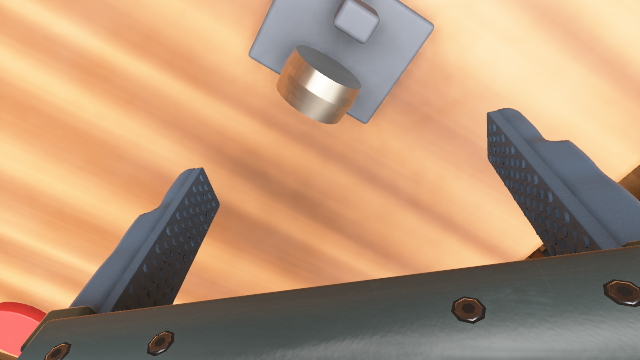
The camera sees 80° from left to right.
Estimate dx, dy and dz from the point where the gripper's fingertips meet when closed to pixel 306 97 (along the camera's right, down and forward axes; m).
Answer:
(-0.014, -0.026, -0.001)

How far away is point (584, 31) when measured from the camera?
17.2 centimetres

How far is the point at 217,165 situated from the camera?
0.721 ft

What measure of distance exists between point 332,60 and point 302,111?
33mm

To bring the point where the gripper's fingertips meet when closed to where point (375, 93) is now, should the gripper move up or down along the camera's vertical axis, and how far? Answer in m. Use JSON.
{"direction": "up", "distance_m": 0.035}

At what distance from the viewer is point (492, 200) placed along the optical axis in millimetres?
222

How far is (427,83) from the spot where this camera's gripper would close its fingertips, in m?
0.070

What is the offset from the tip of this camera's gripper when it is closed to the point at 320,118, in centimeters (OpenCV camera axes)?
(-0.8, -1.8, 0.5)

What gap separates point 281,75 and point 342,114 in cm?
3.0

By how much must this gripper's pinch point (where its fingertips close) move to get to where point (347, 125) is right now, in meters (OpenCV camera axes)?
(0.006, -0.022, 0.050)

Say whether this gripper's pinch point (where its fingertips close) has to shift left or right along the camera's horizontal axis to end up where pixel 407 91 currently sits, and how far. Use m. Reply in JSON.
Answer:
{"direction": "right", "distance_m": 0.035}

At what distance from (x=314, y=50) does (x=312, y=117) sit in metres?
0.034

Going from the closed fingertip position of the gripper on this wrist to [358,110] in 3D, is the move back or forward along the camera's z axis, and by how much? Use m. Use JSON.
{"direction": "forward", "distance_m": 0.039}

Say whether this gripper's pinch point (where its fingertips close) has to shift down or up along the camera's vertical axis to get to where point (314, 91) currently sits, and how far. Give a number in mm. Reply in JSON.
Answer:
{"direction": "up", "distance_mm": 28}

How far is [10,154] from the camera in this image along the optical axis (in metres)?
0.224

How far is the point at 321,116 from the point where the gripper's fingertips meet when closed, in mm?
21

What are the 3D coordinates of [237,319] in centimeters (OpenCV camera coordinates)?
(-1.4, 2.4, 6.5)

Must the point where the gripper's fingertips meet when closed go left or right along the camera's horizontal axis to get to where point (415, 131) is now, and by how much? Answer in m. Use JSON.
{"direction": "right", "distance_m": 0.042}

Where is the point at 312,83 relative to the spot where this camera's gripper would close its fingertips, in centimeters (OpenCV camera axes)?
(-1.1, -3.1, -0.4)

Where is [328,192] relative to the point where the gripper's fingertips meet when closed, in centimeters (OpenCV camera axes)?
(-0.3, 1.4, 7.3)
